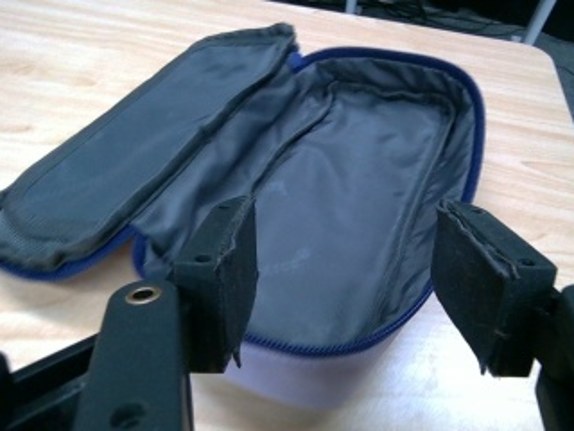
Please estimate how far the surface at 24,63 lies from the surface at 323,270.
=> 11.4 inches.
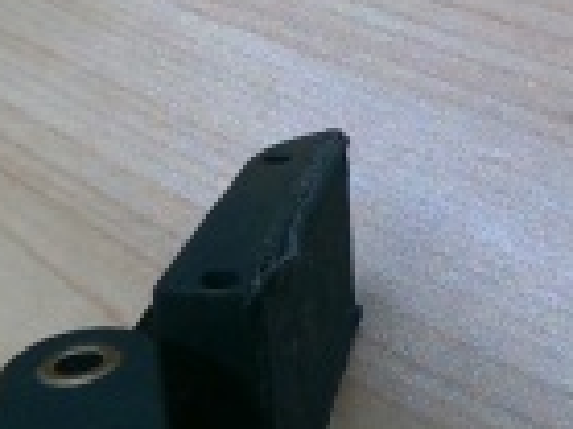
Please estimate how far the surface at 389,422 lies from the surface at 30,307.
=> 1.8 inches.
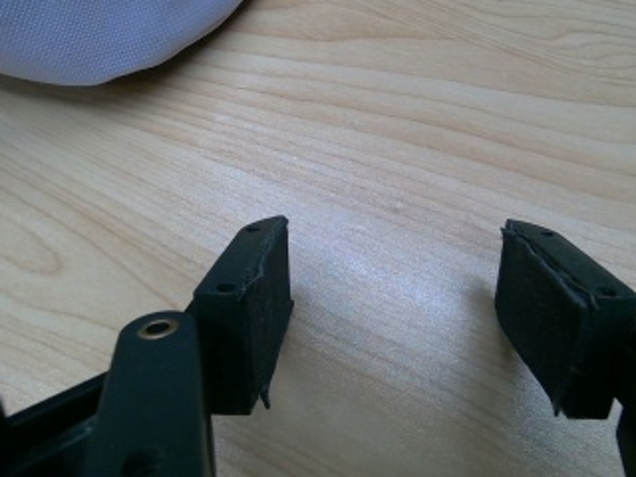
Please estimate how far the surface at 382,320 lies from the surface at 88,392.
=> 2.4 inches.
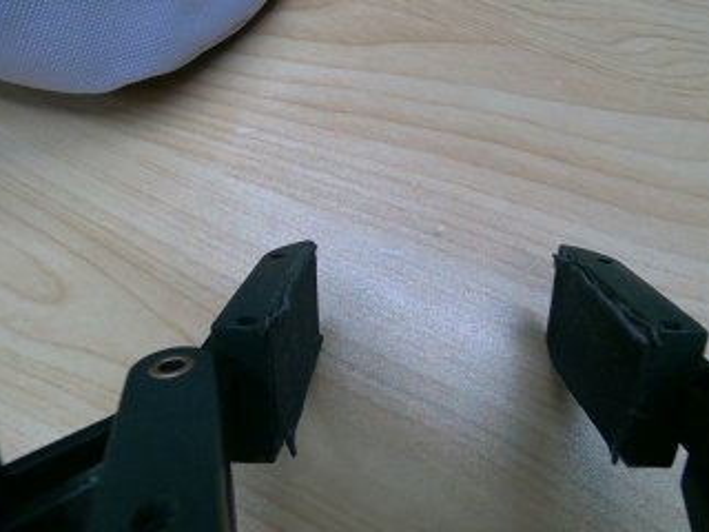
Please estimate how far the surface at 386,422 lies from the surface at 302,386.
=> 1.0 inches.
